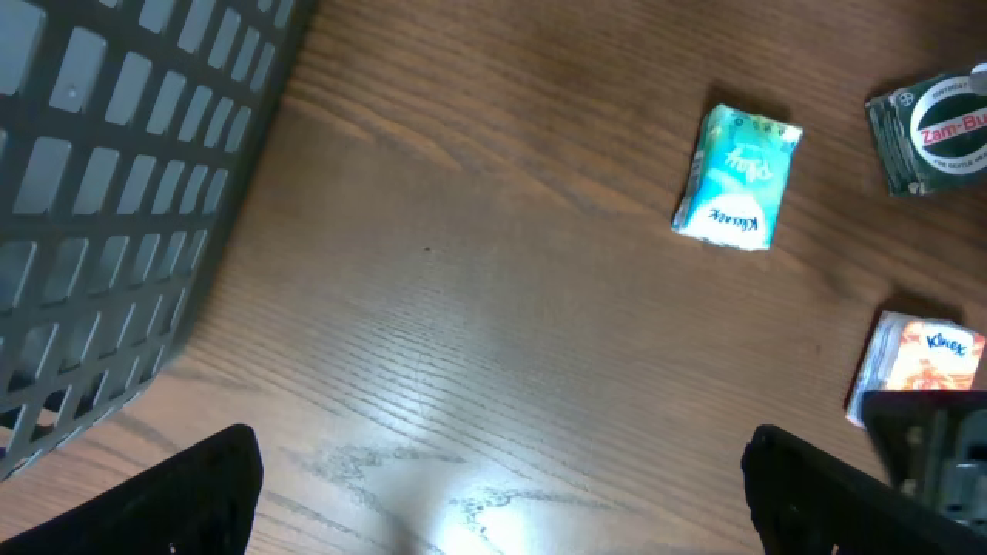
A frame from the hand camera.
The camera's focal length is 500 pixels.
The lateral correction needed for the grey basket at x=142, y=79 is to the left.
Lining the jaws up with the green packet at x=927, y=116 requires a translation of twenty-five centimetres right and three centimetres up.
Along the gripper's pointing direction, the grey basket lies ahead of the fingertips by twelve centimetres.
